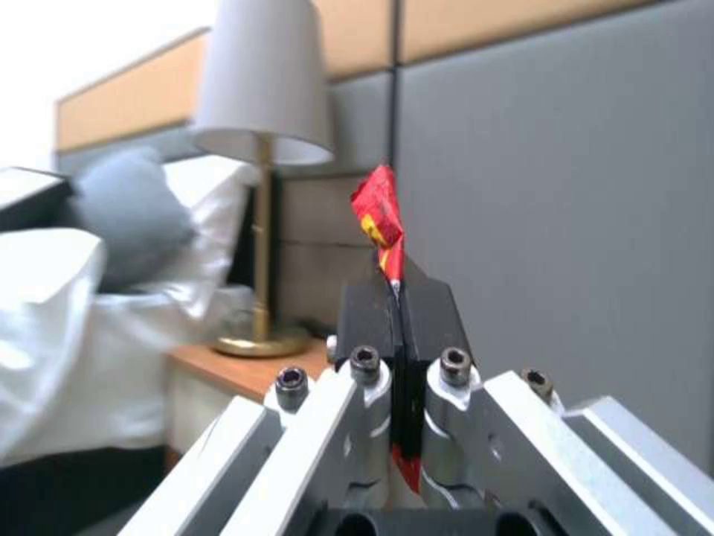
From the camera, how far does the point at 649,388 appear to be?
21.17 inches

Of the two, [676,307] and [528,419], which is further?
[676,307]

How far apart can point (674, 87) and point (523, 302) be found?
279 millimetres

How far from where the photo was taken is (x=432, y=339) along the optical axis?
104 mm

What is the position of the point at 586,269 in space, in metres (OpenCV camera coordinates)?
(0.338, 0.004, 0.530)

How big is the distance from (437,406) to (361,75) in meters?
0.558

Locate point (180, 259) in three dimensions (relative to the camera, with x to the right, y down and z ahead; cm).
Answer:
(-33.2, -0.9, 67.8)

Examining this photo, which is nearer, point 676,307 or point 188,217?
point 676,307

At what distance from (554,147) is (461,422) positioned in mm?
514

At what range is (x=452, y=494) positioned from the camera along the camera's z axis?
9.6 centimetres

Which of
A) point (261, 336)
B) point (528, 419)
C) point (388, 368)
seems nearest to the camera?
point (528, 419)

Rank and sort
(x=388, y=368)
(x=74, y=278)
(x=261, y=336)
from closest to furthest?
(x=388, y=368) < (x=74, y=278) < (x=261, y=336)

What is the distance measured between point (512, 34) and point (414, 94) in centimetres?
14.5

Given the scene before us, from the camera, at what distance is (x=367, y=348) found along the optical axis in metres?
0.097

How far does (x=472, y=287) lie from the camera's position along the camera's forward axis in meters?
0.584

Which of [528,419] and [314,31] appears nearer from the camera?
[528,419]

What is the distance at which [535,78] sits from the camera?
49.8 centimetres

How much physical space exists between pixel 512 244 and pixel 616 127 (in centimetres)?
17.5

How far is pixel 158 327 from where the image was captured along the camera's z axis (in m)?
0.615

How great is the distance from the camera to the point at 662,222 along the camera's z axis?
489 millimetres

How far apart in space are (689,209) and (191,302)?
0.781 m

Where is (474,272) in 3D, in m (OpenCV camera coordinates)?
(0.187, 0.007, 0.578)

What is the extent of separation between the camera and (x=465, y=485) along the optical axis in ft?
0.308
